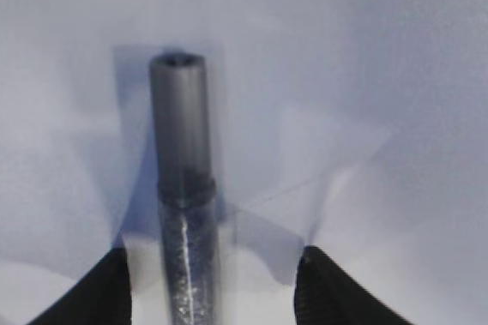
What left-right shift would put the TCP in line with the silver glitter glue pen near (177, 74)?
Left: 0.7 cm.

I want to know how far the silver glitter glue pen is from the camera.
8.5 cm.

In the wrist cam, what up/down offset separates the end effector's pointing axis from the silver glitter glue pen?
Up: 5.6 cm.

